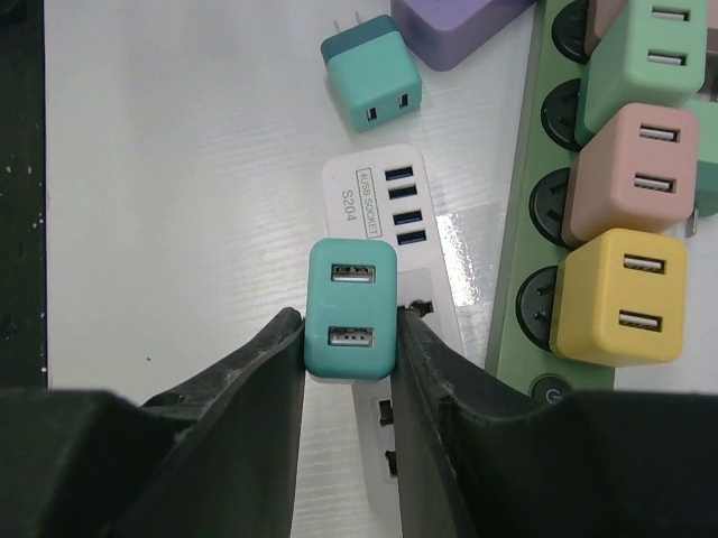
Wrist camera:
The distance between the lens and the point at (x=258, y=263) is 23 cm.
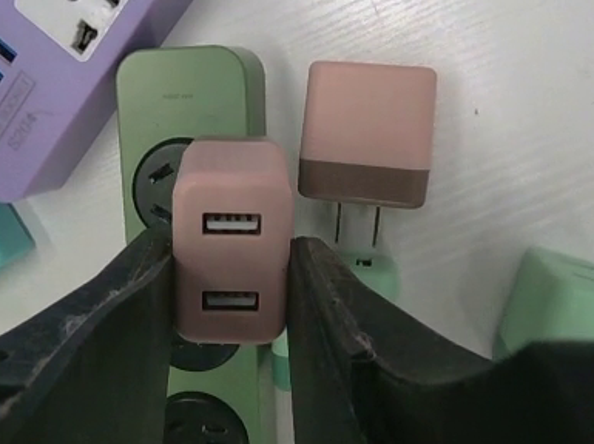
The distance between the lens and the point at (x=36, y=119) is 20 cm.
